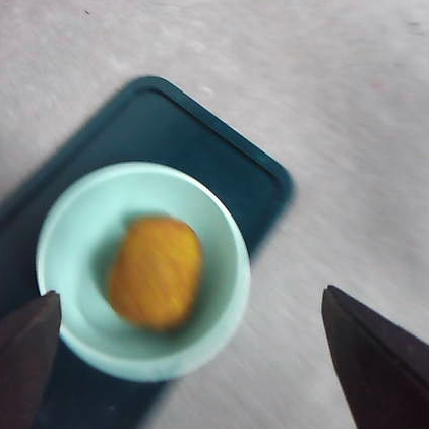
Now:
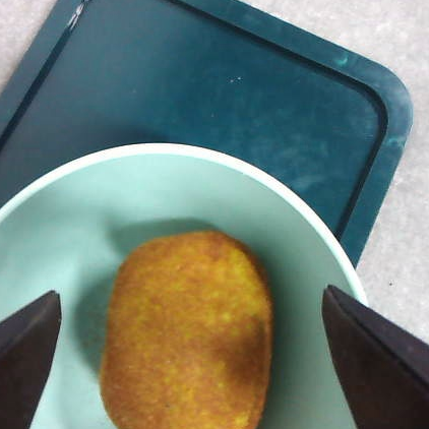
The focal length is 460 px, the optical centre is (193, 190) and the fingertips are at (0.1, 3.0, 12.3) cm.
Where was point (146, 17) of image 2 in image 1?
[164, 112]
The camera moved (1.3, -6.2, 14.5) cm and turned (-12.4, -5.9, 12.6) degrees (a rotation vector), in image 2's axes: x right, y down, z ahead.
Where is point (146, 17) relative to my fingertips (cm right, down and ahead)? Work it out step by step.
Same point in image 1: (164, 112)
Lens distortion: small
Without the rotation = (164, 112) rotated by (12.4, 5.9, -12.6) degrees = (182, 9)
Shift in x = 182 - 146 = 36 px
Pixels from centre = 182 - 193 = -11 px
Depth = (focal length * move right - pixels from centre * move ahead) / shift = (460 * 1.3 - (-11) * 14.5) / 36 = (598 - (-159.5)) / 36 = 757.5 / 36 = 21.0 cm
Right of the camera = (x - centre x) * depth / focal length = (146 - 193) * 21.0 / 460 = -2.1 cm
Down from the camera = (y - centre y) * depth / focal length = (17 - 190) * 21.0 / 460 = -7.9 cm
Offset = (right, down, depth) - fingertips = (-2.1, -7.9, 21.0) - (0.1, 3.0, 12.3) = (-2.2, -10.9, 8.7) cm
Between the fingers? no
